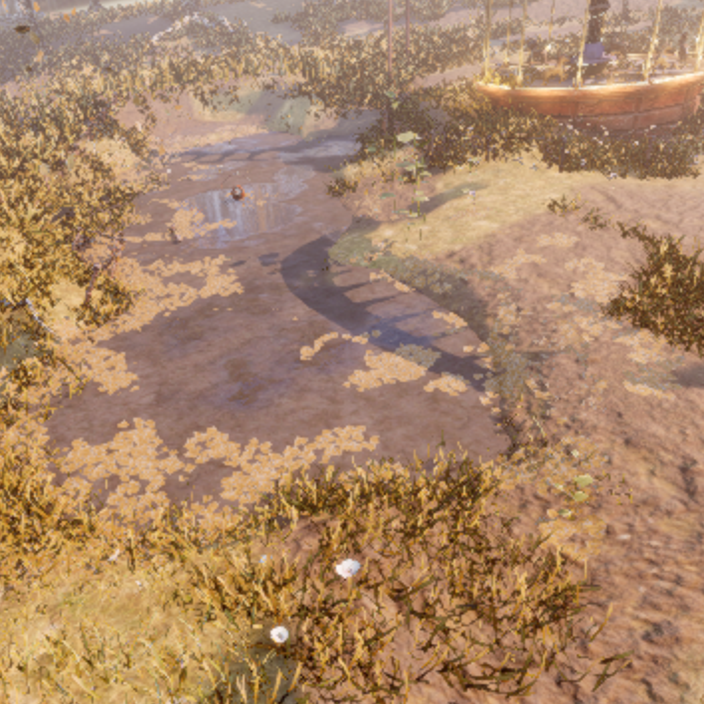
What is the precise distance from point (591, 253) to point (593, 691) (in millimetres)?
9564

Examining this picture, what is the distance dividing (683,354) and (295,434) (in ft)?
18.5

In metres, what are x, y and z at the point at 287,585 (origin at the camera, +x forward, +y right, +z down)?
(6.01, -0.65, 2.23)

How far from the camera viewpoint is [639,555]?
700 centimetres

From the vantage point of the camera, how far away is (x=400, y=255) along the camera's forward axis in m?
14.8

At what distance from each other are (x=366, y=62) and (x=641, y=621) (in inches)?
1189

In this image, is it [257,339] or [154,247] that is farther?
[154,247]

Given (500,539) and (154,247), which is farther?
(154,247)

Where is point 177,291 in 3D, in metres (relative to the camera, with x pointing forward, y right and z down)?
(14.08, -4.02, -1.38)

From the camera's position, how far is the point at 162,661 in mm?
5507

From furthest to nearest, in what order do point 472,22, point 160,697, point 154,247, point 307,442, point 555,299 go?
point 472,22, point 154,247, point 555,299, point 307,442, point 160,697

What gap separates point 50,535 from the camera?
7.24m

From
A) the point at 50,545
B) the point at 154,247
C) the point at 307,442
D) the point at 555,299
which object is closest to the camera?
the point at 50,545

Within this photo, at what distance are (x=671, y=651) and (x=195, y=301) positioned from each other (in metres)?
10.5

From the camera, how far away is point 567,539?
293 inches

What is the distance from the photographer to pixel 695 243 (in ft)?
44.5

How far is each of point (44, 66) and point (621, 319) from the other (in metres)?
51.6

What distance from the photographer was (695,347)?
33.4 ft

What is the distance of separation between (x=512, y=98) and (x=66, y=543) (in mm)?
21370

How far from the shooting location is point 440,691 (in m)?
5.48

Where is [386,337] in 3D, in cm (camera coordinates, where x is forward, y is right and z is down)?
(1187, 55, -27)

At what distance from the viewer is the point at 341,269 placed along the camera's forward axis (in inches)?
580

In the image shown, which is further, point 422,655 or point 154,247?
point 154,247
